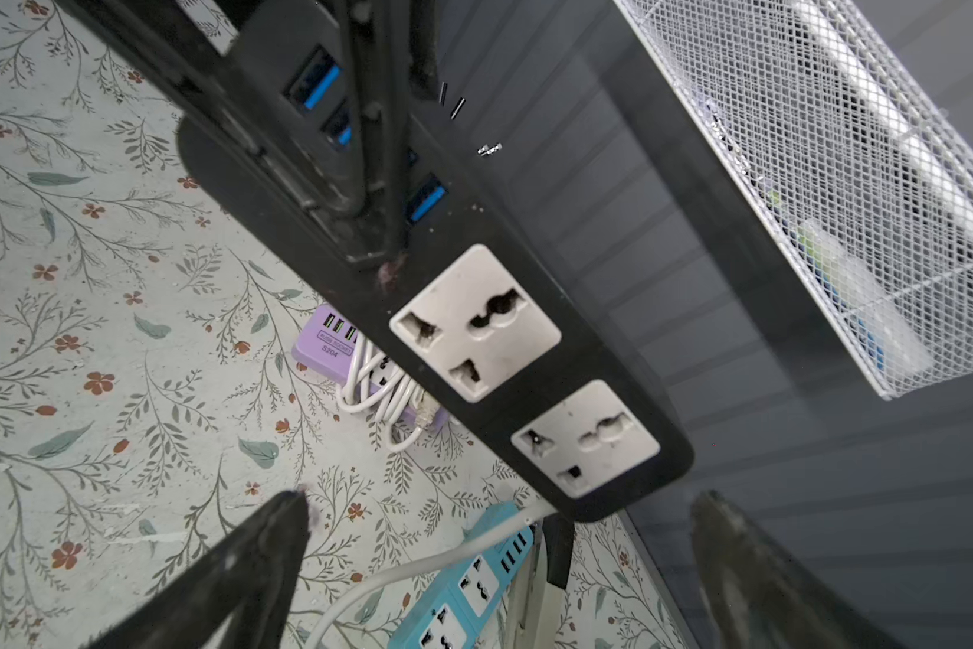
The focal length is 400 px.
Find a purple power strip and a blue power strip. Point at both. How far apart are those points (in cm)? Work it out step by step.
Purple power strip: pixel (323, 347), depth ≈ 35.8 cm
Blue power strip: pixel (449, 615), depth ≈ 34.0 cm
Gap across the image ≈ 24.1 cm
Depth gap = 35.8 − 34.0 = 1.8 cm
Distance = √(gap across the image² + depth gap²) = √(24.1² + 1.8²) = 24.2 cm
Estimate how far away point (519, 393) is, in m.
0.112
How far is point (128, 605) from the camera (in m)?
0.257
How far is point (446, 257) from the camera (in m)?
0.095
